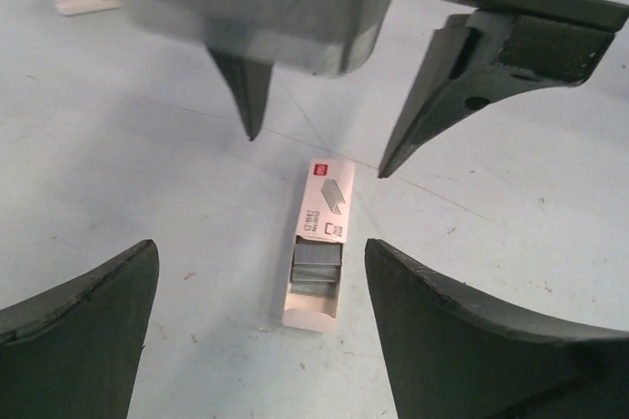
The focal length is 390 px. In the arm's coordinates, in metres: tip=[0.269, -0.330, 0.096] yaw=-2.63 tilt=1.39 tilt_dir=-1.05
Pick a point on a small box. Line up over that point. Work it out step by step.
Small box: at (310, 313)
Spot straight below the gripper: (274, 308)
Error right in the image ≈ 0.019 m
Error up in the image ≈ -0.009 m
Image right, in the arm's axes = (cos(yaw), sin(yaw)) = (cos(-2.63), sin(-2.63)) = (-0.872, -0.490)
Image up, in the arm's axes = (-sin(yaw), cos(yaw)) = (0.490, -0.872)
Move = error right × image right + error up × image up = 0.019 × (-0.872, -0.490) + (-0.009) × (0.490, -0.872) = (-0.021, -0.001) m
Target = tip + move = (0.269, -0.330) + (-0.021, -0.001) = (0.248, -0.331) m
Distance to move = √((-0.021)² + (-0.001)²) = 0.021 m
Lined up already (within 0.02 m)? 0.021 ≥ 0.02, so no
